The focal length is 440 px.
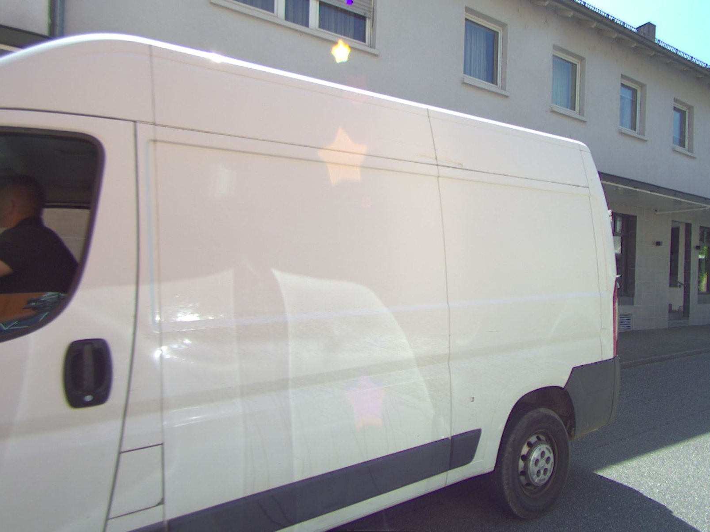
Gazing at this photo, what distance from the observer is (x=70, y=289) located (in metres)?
1.55

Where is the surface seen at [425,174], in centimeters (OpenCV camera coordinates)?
(38, -47, 235)

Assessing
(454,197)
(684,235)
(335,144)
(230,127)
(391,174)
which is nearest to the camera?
(230,127)

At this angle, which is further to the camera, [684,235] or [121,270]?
[684,235]

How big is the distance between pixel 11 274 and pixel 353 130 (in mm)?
1504

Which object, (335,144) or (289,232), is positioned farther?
(335,144)

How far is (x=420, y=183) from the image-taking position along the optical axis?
2.35 metres

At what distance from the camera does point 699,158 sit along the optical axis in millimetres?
12547

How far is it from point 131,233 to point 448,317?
1622 millimetres

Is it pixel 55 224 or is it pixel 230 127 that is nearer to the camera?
pixel 55 224

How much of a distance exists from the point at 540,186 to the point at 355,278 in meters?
1.55

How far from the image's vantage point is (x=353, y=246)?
211 cm

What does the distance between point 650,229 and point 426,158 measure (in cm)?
1155

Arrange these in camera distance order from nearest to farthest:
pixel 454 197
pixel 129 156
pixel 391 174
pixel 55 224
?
1. pixel 55 224
2. pixel 129 156
3. pixel 391 174
4. pixel 454 197

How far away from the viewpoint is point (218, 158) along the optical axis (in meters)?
1.72

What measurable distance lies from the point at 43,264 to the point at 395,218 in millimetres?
1467

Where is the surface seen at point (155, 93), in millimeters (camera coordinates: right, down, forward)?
(-768, -640, 1723)

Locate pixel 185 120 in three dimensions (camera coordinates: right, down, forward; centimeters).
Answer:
(-68, -56, 177)

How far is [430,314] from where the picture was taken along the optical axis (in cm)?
228

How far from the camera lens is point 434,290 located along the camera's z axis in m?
2.30

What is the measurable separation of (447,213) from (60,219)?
1775mm

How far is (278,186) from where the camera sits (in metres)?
1.94

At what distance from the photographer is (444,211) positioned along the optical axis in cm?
240
